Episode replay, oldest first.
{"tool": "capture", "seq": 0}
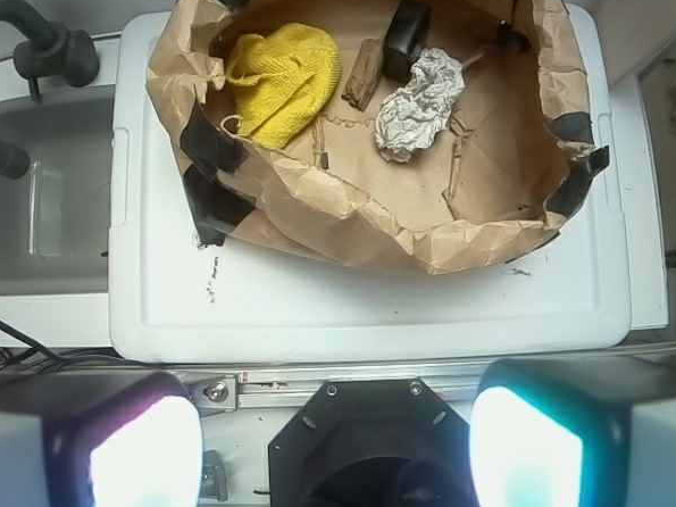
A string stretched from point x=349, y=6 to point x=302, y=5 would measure four centimetres.
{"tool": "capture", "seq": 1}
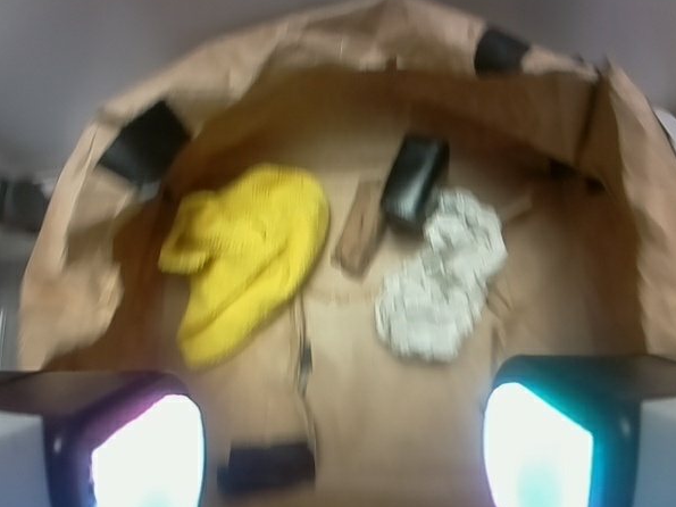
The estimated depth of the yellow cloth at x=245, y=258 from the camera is nineteen centimetres.
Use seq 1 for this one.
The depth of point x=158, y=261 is nineteen centimetres.
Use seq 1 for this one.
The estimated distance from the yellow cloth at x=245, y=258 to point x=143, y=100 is nine centimetres.
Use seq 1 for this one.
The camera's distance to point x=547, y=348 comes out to nineteen centimetres.
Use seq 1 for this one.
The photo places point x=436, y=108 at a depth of nineteen centimetres.
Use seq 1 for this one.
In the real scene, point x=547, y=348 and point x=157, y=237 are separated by twenty centimetres, point to point.
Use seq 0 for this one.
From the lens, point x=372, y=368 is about twenty-eight centimetres away.
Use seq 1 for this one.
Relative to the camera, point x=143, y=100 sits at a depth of fifteen centimetres.
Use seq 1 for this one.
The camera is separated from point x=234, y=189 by twenty-one centimetres.
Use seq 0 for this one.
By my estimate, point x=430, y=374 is twenty-eight centimetres from the camera.
